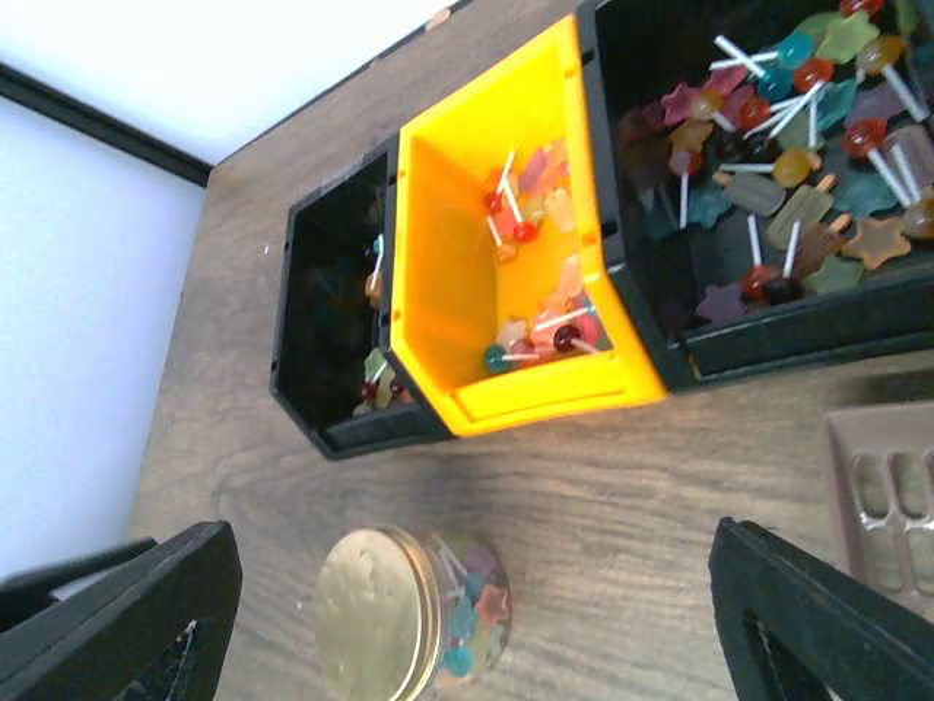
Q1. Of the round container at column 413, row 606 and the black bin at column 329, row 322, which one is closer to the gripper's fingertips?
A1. the round container

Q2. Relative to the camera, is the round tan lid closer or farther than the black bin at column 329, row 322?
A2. closer

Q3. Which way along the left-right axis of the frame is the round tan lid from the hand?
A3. left

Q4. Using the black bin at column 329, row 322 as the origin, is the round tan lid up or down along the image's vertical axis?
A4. down

